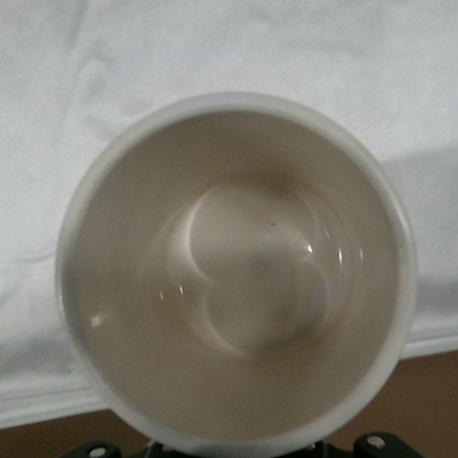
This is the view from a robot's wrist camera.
Verify: width of the cup > 5 centimetres? Answer in JSON. -> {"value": true}
What's the distance to the cup from the camera position in cm? Answer in JSON. -> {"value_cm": 18.4}
